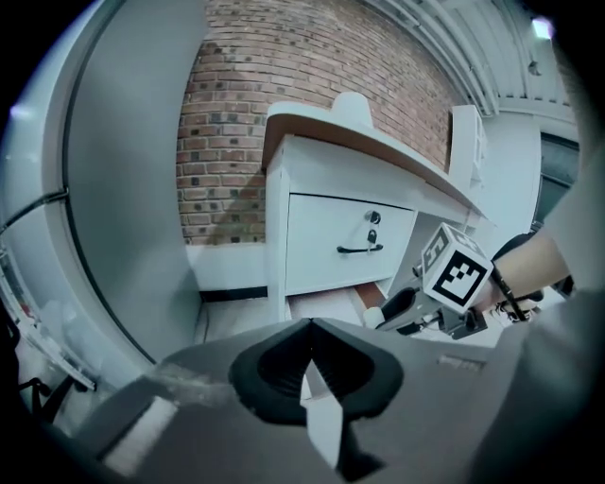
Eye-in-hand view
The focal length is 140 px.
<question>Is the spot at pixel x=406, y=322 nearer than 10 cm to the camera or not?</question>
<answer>No.</answer>
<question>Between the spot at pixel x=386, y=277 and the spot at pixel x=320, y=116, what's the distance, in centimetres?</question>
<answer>39.6 cm.</answer>
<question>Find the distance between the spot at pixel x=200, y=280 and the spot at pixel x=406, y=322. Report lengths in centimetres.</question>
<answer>89.1 cm.</answer>
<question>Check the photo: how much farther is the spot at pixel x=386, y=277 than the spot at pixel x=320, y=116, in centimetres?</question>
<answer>26.2 cm.</answer>
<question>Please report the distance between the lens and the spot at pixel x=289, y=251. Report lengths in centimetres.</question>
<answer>23.3 cm.</answer>
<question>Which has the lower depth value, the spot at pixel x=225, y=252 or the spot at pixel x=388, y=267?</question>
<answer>The spot at pixel x=388, y=267.</answer>
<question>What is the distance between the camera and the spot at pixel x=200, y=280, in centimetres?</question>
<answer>67.3 cm.</answer>
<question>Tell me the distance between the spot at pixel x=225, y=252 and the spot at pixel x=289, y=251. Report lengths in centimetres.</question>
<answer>59.0 cm.</answer>
